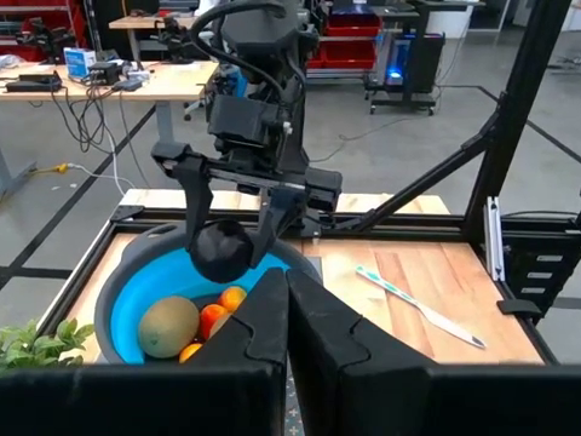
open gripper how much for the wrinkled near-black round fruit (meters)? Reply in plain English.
0.055 m, roughly.
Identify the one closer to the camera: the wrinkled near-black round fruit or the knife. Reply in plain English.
The wrinkled near-black round fruit sits closer.
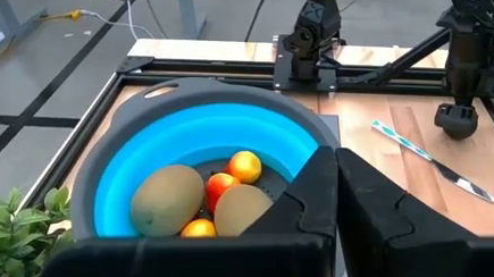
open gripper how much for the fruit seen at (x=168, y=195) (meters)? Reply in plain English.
0.064 m, roughly.
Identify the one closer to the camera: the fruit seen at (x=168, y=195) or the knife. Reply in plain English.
The fruit sits closer.
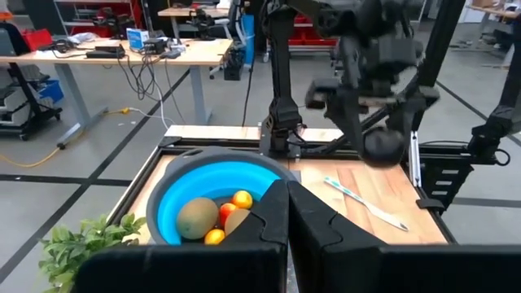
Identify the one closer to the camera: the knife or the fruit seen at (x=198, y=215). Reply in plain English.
The fruit sits closer.
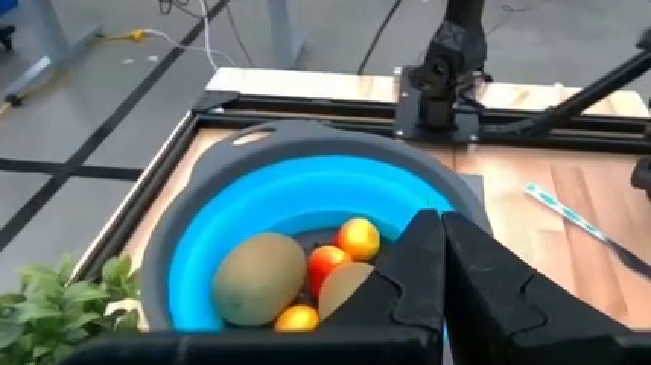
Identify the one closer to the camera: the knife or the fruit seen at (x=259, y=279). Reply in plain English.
The fruit sits closer.
